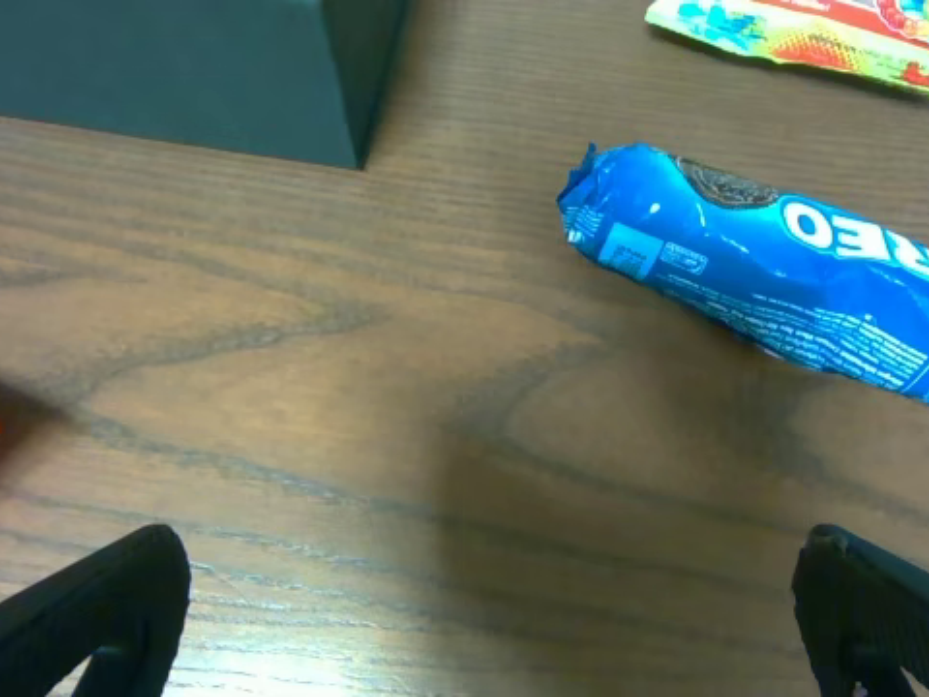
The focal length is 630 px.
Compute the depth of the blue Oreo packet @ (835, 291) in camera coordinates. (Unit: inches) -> Relative to the camera, the blue Oreo packet @ (835, 291) sits at a depth of 7.5 inches.
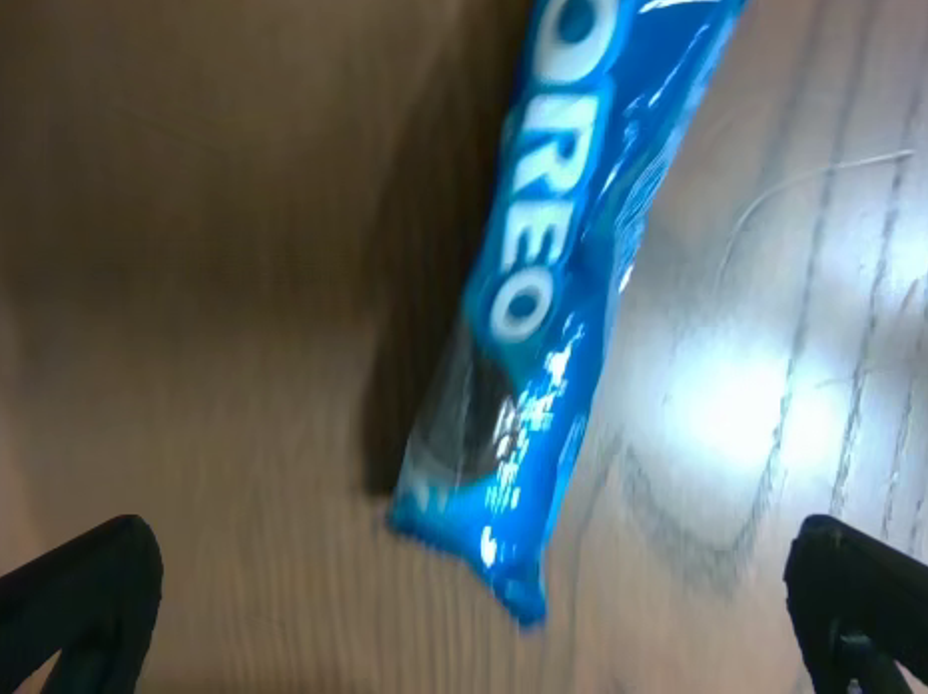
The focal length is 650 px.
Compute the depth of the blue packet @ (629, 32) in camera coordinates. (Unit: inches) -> Relative to the camera, the blue packet @ (629, 32) sits at a depth of 5.3 inches.
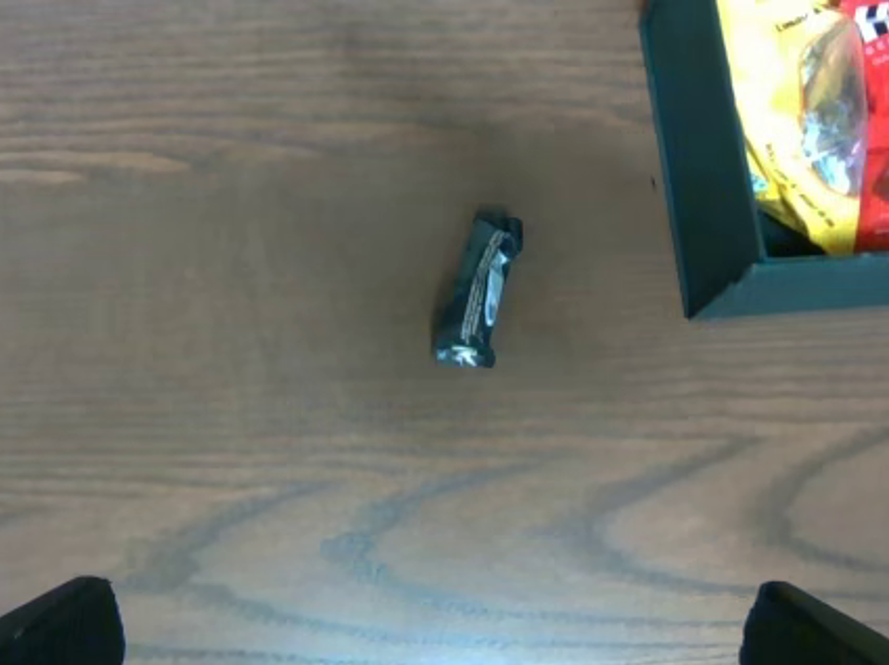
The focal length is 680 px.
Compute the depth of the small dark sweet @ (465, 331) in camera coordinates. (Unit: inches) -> Relative to the camera, the small dark sweet @ (465, 331) sits at a depth of 13.2 inches.
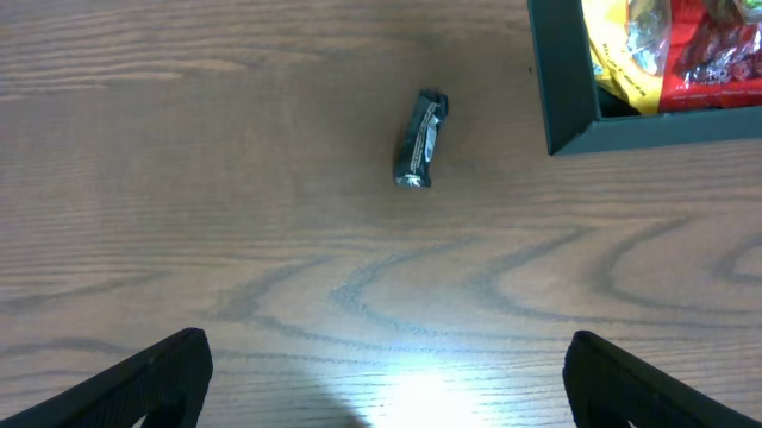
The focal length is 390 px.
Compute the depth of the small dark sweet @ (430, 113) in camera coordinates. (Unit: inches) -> Relative to the camera, the small dark sweet @ (430, 113) sits at a depth of 12.4 inches.
